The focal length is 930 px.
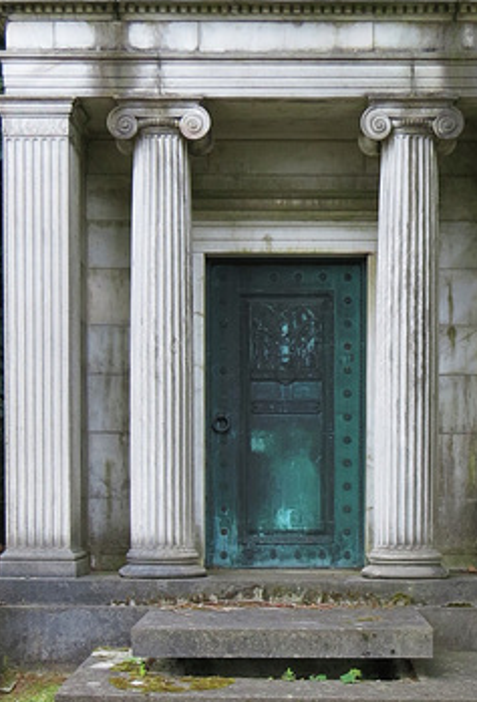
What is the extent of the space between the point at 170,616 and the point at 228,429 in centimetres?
197

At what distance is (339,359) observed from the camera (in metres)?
7.66

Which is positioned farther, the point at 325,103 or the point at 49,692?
the point at 325,103

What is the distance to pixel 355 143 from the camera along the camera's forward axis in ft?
25.5

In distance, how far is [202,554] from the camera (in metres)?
7.53

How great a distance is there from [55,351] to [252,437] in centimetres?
177

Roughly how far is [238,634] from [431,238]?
3157 millimetres

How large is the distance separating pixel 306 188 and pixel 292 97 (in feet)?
3.00

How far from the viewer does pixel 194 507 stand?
7265mm

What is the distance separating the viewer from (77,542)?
7012 millimetres

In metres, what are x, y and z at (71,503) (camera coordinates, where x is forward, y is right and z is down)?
(6.82, -1.21, 1.12)

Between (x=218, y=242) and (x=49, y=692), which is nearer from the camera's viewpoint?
(x=49, y=692)

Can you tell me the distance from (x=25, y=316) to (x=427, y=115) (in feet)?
10.7

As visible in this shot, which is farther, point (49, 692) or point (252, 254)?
point (252, 254)

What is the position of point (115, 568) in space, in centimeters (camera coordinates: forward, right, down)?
(740, -98, 173)

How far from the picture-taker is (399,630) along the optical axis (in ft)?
18.2

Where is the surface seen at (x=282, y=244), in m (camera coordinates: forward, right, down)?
(7.65, 0.36, -0.86)

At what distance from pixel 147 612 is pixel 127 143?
3.38m

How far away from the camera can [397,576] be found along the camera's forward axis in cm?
656

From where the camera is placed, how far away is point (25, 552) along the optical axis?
6738mm

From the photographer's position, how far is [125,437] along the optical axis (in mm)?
7518
